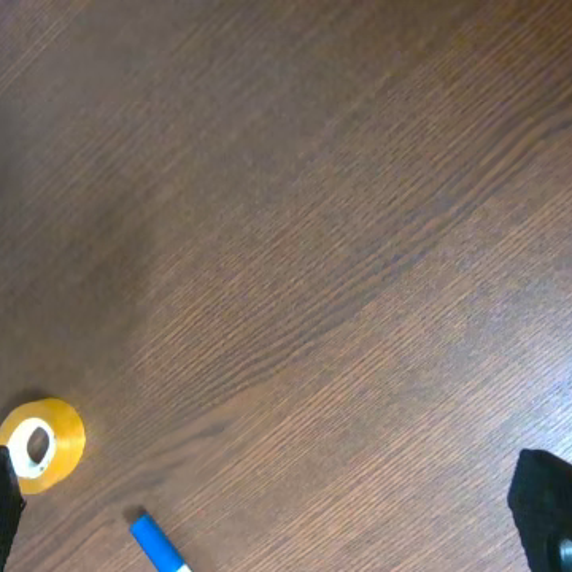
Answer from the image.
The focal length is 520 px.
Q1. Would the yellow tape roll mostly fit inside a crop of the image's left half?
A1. yes

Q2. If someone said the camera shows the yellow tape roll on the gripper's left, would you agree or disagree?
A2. agree

